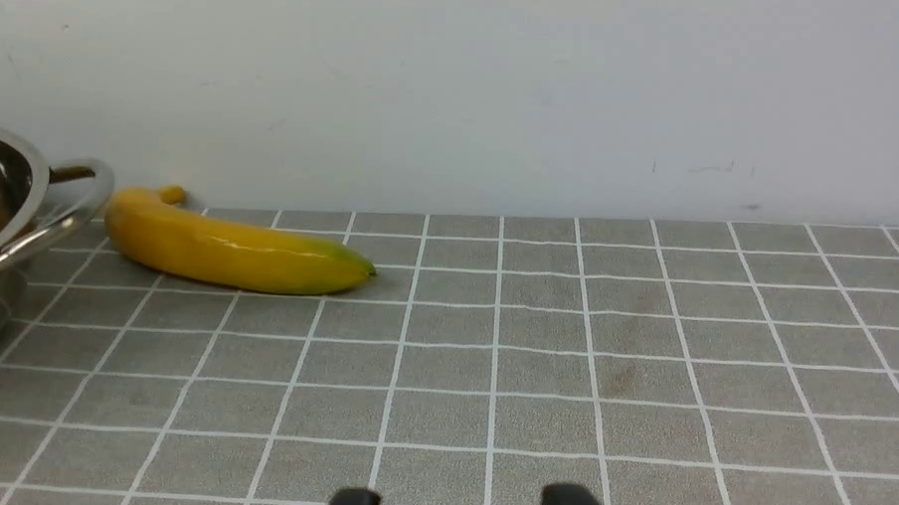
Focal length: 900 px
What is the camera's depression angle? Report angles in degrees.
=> 28
